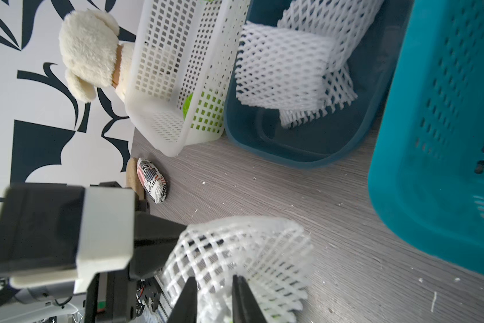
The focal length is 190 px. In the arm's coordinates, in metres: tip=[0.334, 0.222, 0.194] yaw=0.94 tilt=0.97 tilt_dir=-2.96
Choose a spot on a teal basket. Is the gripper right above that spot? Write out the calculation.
Teal basket: pixel (417, 191)
Where the gripper would land: (223, 283)
Error right in the image: about 0.070 m
Error up in the image: about 0.045 m
Image right, in the arm's axes = (cos(yaw), sin(yaw)) = (cos(0.94), sin(0.94)) = (0.590, 0.808)
Image up, in the arm's axes = (-sin(yaw), cos(yaw)) = (-0.808, 0.590)
Move = error right * image right + error up * image up = 0.070 * (0.590, 0.808) + 0.045 * (-0.808, 0.590) = (0.005, 0.083) m
Goal = tip + move = (0.334, 0.222) + (0.005, 0.083) = (0.339, 0.305) m
Distance to move = sqrt(0.005^2 + 0.083^2) = 0.083 m
Lined up (within 0.02 m)? 0.083 >= 0.02, so no
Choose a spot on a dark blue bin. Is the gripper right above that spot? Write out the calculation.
Dark blue bin: pixel (310, 145)
Where the gripper would land: (223, 283)
Error right in the image: about -0.020 m (measured in the arm's xy plane; from this camera angle, the point appears right of the landing spot)
Error up in the image: about 0.104 m
Image right, in the arm's axes = (cos(yaw), sin(yaw)) = (cos(0.94), sin(0.94)) = (0.590, 0.808)
Image up, in the arm's axes = (-sin(yaw), cos(yaw)) = (-0.808, 0.590)
Move = error right * image right + error up * image up = -0.020 * (0.590, 0.808) + 0.104 * (-0.808, 0.590) = (-0.096, 0.045) m
Goal = tip + move = (0.334, 0.222) + (-0.096, 0.045) = (0.238, 0.267) m
Distance to move = sqrt((-0.096)^2 + 0.045^2) = 0.106 m
Lined up (within 0.02 m)? 0.106 >= 0.02, so no
